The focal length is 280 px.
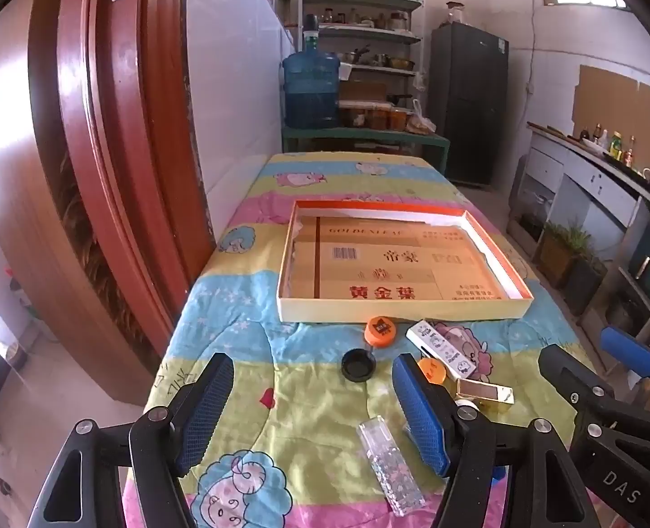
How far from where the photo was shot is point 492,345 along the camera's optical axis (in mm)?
251

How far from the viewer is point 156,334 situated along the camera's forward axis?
15.51 inches

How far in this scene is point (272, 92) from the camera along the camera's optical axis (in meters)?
0.871

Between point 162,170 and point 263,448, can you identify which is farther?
point 162,170

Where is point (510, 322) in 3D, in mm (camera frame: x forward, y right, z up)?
(278, 225, -66)

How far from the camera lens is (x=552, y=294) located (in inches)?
43.33

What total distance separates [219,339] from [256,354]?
4.3cm

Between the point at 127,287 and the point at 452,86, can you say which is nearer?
the point at 127,287

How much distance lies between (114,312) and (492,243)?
0.634 meters

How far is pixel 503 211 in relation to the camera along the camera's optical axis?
72.94 inches

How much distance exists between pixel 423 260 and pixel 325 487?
30.1 cm

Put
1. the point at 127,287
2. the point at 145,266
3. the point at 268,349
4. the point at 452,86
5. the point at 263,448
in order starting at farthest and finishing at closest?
the point at 452,86 → the point at 127,287 → the point at 145,266 → the point at 268,349 → the point at 263,448

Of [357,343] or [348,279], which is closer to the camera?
[357,343]

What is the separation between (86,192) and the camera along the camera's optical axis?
0.800 ft

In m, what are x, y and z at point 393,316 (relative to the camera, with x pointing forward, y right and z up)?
(0.271, 0.069, -0.053)

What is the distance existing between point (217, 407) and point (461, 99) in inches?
98.14

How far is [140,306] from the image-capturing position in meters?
0.355

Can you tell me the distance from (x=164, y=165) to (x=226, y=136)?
205 millimetres

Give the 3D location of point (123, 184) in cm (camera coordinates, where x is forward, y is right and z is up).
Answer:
(24.4, -22.4, 9.5)

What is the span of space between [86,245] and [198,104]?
26.6 centimetres

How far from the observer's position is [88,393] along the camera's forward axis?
0.611 meters

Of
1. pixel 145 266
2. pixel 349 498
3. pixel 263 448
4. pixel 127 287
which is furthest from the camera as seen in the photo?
pixel 127 287

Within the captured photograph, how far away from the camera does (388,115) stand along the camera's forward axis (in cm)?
121.4
